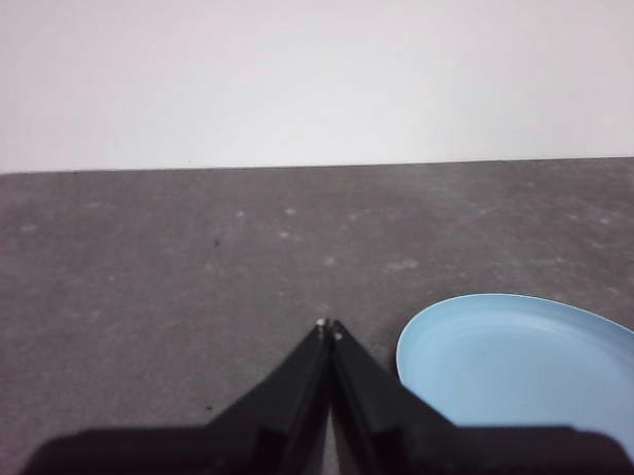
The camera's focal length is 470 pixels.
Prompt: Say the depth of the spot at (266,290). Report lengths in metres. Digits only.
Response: 0.45

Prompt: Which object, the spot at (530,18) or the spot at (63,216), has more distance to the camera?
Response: spot at (530,18)

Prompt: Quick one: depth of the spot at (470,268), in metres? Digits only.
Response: 0.50

